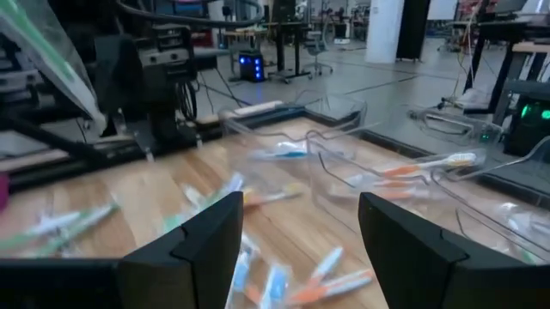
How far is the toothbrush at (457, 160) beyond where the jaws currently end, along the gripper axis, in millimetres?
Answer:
229
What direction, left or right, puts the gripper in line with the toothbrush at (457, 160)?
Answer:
right
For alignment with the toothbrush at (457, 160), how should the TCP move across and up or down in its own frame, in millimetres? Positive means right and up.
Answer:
218, -72
